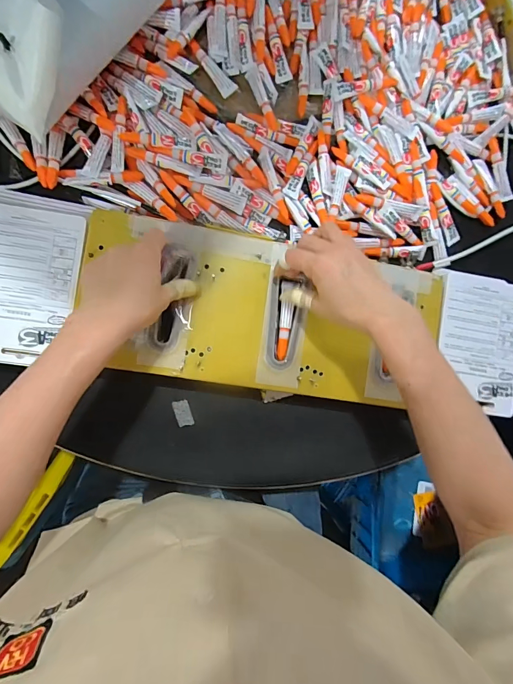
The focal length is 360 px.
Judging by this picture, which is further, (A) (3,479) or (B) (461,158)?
(B) (461,158)

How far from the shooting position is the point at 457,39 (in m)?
0.492

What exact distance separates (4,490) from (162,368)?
0.174m

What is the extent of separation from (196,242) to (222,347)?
12.0 cm

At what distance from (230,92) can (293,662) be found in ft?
1.735

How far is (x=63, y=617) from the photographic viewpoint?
0.639ft

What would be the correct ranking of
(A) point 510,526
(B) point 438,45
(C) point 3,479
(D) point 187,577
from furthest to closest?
(B) point 438,45, (A) point 510,526, (C) point 3,479, (D) point 187,577

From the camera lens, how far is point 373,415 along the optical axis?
0.456m

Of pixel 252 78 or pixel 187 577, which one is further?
pixel 252 78

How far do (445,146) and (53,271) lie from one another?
0.506 meters

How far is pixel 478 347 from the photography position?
451mm

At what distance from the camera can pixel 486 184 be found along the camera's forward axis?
0.492 m

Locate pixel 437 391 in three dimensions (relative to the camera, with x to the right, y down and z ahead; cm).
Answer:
(15.5, 4.2, 30.9)

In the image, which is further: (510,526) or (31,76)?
(31,76)

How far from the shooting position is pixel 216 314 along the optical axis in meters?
0.407

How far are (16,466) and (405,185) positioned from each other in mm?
502

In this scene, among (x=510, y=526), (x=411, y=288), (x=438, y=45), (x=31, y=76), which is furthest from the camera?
(x=438, y=45)

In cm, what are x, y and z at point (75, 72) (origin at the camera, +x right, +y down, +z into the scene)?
(-18.7, -27.8, 37.5)

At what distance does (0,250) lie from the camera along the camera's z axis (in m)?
0.386

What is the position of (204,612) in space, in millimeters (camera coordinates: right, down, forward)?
(-28, 148, 198)

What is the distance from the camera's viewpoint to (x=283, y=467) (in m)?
0.475

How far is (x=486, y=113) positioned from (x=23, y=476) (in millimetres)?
672

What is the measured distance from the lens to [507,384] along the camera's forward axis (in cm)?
45.2
